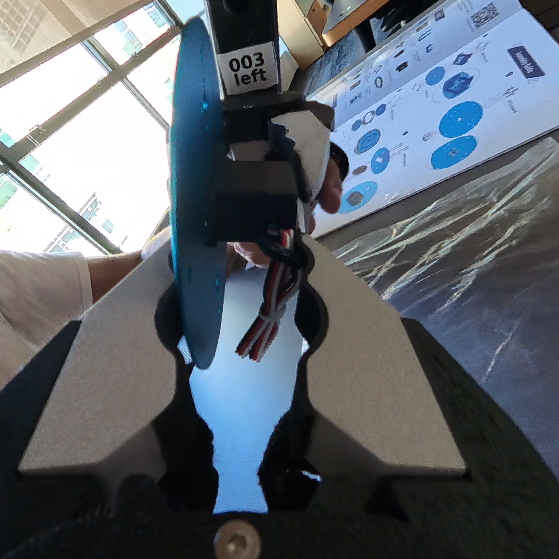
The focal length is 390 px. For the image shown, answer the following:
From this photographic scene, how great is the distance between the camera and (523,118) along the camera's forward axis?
28.0cm

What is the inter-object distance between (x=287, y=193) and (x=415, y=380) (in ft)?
0.195

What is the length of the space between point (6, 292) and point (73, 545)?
0.411 m

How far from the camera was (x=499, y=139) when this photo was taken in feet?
0.920

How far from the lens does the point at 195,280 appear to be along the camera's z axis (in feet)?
0.358

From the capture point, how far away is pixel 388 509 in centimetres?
6.4

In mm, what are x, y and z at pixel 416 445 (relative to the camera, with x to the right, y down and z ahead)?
(23, 28, 68)

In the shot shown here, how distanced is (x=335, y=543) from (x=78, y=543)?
3.3 cm

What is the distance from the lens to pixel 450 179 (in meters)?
0.286

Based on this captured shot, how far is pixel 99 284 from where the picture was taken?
447 mm

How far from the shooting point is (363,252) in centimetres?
29.0

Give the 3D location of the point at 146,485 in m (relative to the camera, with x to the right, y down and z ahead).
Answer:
(-0.021, 0.032, 0.058)

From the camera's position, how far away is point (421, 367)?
0.083 metres

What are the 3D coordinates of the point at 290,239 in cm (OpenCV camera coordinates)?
(0.3, -1.3, 12.9)

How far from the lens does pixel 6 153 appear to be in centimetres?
176.6
